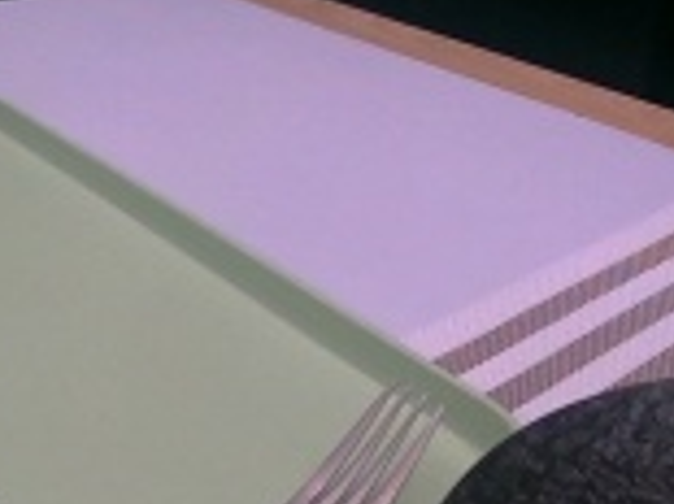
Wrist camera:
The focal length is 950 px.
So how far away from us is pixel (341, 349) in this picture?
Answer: It's about 300 millimeters away.
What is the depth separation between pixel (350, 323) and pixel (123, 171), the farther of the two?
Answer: 92 millimeters more distance.
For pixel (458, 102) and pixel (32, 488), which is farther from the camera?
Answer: Pixel (458, 102), it's more distant.
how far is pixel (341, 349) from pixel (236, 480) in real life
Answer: Straight line: 64 millimeters.
